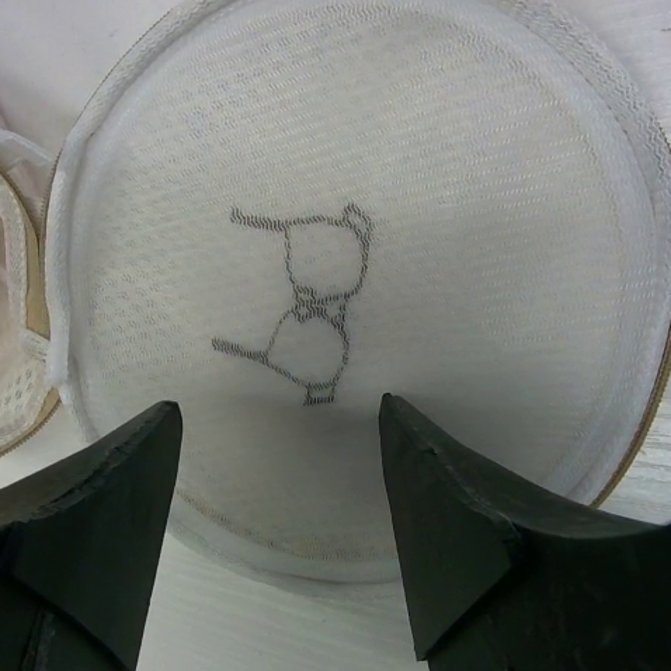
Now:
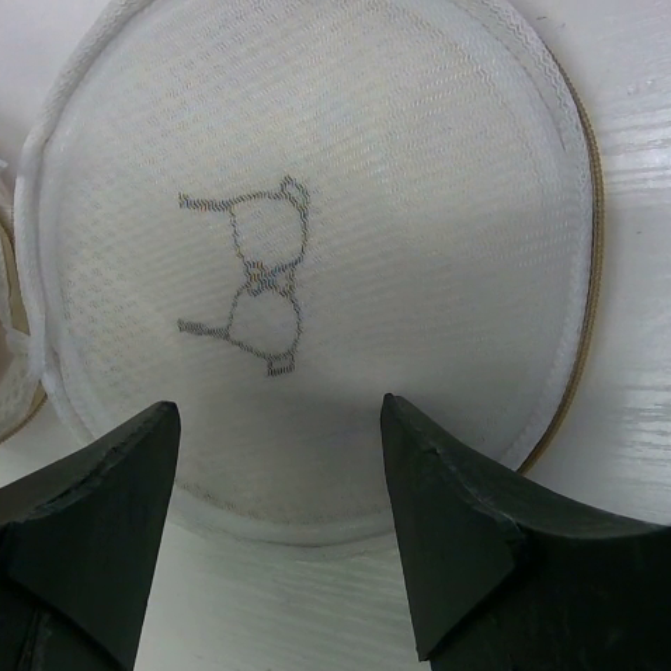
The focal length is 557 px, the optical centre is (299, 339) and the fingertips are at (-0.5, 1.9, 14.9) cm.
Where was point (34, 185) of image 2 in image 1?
[73, 181]
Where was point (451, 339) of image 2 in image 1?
[516, 370]
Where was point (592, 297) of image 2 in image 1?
out of view
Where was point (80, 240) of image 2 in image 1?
[115, 244]
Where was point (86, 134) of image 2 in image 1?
[136, 133]
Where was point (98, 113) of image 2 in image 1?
[153, 112]
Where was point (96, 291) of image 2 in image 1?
[126, 299]
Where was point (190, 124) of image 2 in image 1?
[252, 137]
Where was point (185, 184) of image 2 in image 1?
[240, 199]
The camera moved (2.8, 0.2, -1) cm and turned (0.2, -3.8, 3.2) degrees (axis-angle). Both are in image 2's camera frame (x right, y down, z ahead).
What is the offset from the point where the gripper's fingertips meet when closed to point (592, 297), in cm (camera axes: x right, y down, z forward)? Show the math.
Same point in image 1: out of view, so can't triangulate
Depth ≈ 12.2 cm
Right of the camera = (x − centre x) × depth / focal length = (592 − 299) × 12.2 / 557 = 6.4 cm
Down from the camera = (y − centre y) × depth / focal length = (297 − 339) × 12.2 / 557 = -0.9 cm
From the fingertips = (right, down, depth) − fingertips = (6.4, -0.9, 12.2) − (-0.5, 1.9, 14.9) = (6.9, -2.8, -2.7) cm
Between the fingers? no
